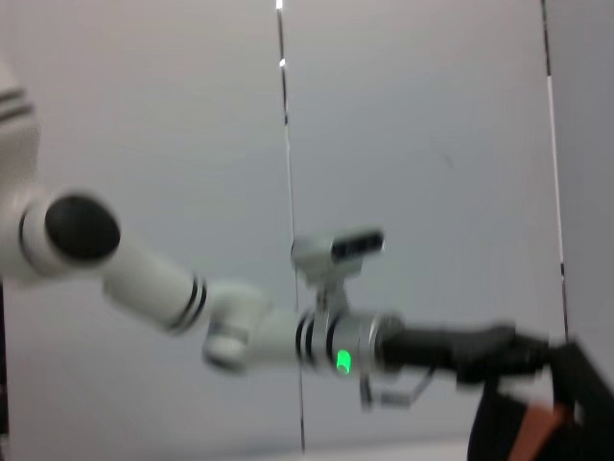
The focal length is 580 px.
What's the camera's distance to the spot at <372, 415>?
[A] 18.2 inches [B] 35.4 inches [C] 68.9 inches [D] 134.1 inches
B
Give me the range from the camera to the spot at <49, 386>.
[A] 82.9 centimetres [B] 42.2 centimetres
A
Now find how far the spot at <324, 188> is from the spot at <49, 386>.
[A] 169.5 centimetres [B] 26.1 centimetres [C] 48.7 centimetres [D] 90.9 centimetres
C
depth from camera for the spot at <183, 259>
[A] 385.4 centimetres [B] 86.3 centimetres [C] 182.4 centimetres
B
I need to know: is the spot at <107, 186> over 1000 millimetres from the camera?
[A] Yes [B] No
B
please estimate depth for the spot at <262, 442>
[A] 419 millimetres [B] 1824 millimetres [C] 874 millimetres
C
